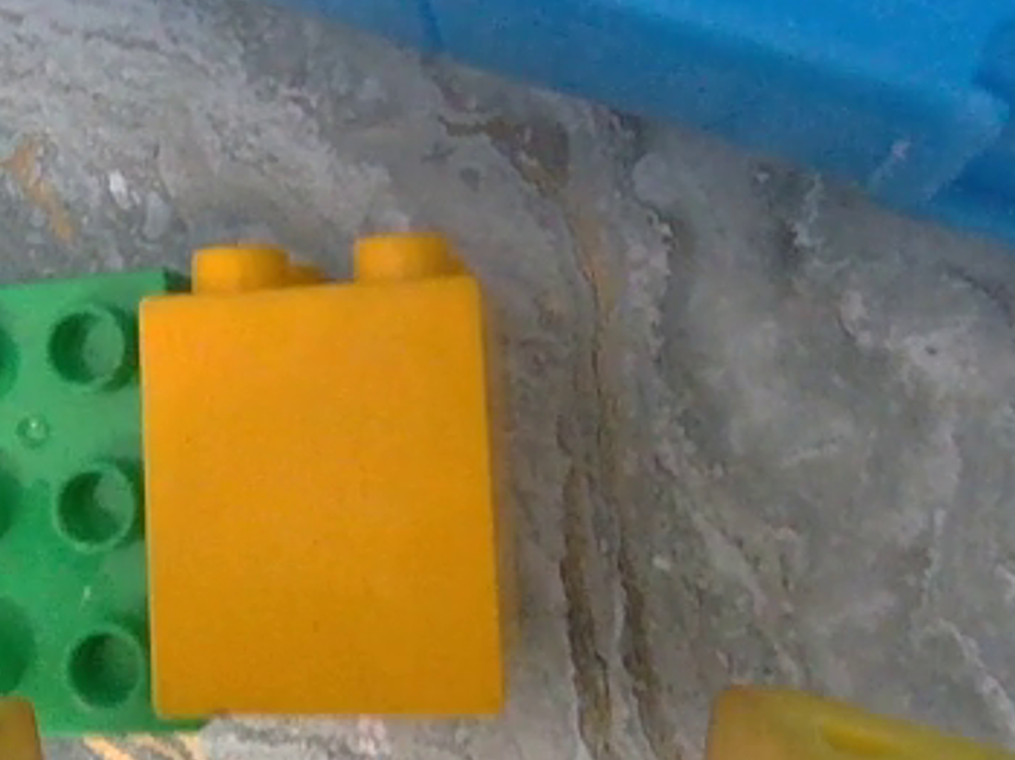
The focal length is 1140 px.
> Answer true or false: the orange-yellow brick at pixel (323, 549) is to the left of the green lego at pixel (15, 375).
false
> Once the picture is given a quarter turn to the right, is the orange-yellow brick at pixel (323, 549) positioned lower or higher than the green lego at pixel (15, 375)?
lower
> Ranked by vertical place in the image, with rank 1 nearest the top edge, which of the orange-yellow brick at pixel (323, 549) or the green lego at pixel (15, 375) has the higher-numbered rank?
the orange-yellow brick
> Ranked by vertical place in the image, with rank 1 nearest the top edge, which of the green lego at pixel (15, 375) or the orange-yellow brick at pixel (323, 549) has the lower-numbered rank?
the green lego
